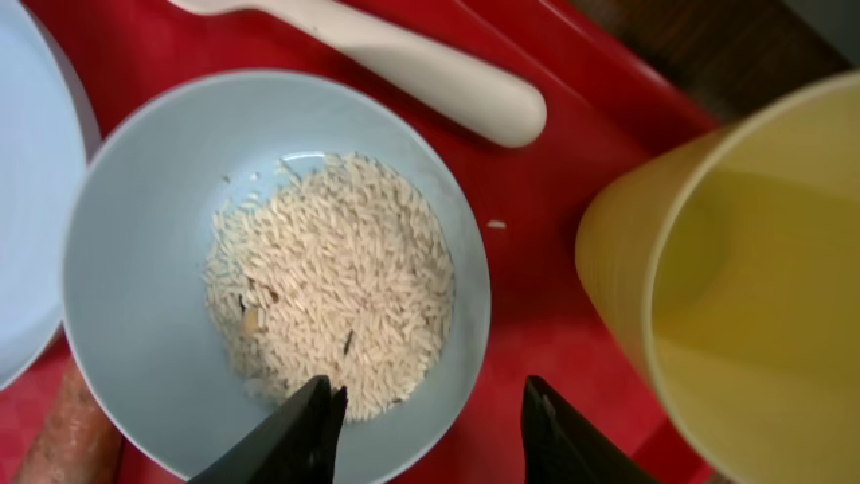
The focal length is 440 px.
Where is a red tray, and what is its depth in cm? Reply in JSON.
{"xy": [139, 46], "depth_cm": 15.9}
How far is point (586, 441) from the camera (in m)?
0.064
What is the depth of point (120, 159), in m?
0.116
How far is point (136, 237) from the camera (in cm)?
13.0
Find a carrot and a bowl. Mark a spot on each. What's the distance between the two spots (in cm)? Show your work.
Carrot: at (73, 455), depth: about 15.6 cm
Bowl: at (195, 152), depth: about 12.9 cm
Difference across the image: about 11.9 cm
Depth difference = 15.6 - 12.9 = 2.7 cm
Straight-line distance = sqrt(difference across the image^2 + depth difference^2) = sqrt(11.9^2 + 2.7^2) = 12.2 cm
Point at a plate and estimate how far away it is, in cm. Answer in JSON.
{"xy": [43, 113], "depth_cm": 15.8}
